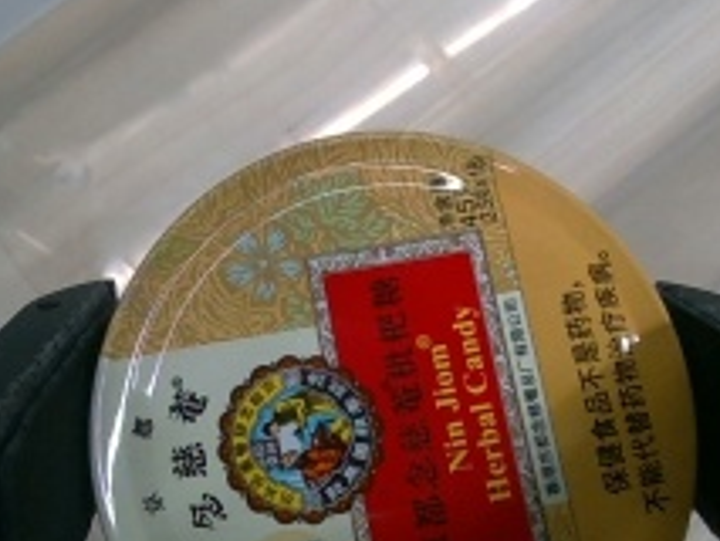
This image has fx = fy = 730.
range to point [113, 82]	21.8 cm
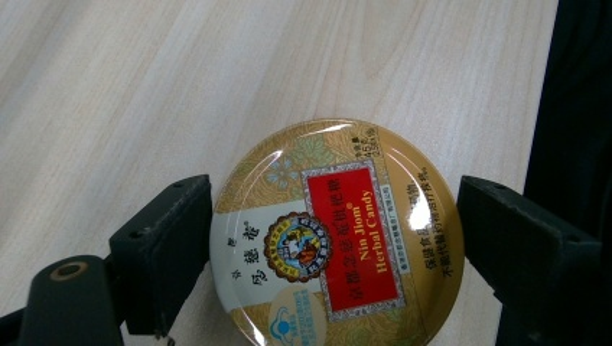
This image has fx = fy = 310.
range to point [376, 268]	8.4 cm
